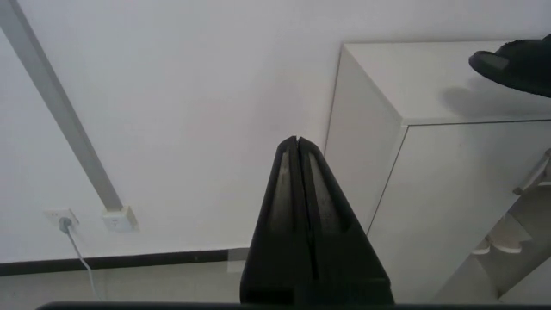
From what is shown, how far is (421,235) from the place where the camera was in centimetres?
48.1

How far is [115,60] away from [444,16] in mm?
613

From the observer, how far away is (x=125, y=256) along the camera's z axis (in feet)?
2.971

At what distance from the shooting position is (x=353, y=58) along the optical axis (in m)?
0.469

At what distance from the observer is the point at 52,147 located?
0.620 m

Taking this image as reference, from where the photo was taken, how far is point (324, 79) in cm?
57.3

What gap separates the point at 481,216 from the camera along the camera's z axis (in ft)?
1.538

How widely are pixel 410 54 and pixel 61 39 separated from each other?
59.9 centimetres

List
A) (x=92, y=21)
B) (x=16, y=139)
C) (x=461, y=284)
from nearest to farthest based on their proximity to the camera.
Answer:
(x=92, y=21), (x=16, y=139), (x=461, y=284)

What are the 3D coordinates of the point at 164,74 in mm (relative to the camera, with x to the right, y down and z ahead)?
(-213, -160, 537)

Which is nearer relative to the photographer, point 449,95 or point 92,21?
point 449,95

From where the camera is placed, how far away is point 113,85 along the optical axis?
1.777ft

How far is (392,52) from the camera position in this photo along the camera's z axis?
1.575 feet

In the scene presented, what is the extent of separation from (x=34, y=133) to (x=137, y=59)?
30.0cm

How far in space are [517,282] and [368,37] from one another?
72.4 centimetres

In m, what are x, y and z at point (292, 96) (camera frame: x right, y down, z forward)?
(0.035, -0.130, 0.590)

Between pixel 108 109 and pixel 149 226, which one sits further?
pixel 149 226

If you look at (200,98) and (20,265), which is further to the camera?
(20,265)

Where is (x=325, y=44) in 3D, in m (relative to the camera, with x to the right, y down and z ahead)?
(0.094, -0.214, 0.530)

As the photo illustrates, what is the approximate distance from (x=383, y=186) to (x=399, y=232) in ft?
0.424

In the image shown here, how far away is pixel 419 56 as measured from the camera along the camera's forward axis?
0.470 m

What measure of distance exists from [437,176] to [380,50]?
0.803ft

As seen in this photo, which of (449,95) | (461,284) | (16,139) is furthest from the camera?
(461,284)
